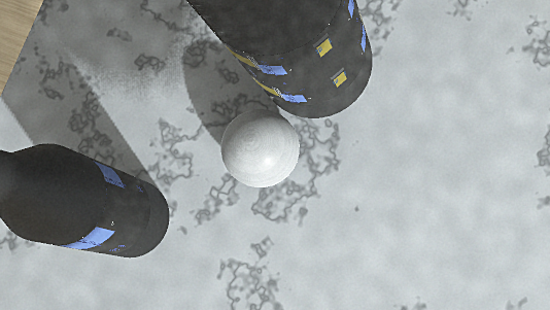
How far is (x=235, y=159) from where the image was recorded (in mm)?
569

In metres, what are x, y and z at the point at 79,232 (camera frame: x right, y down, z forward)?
(-0.118, 0.047, 0.503)

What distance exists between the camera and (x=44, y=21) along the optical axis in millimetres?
682

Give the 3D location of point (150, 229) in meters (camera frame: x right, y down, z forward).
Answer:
(-0.089, 0.054, 0.594)

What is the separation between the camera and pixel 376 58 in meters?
0.61

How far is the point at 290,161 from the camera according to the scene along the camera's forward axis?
575mm

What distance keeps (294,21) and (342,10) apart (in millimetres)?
55

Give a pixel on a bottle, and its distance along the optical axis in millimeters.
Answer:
(53, 195), 470 millimeters

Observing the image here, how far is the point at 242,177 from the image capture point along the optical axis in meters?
0.58

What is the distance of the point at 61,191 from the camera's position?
0.47 m

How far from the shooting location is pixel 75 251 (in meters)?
0.64

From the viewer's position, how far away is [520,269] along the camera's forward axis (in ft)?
1.84

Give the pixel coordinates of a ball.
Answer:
[260,147]

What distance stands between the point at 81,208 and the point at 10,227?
42 millimetres
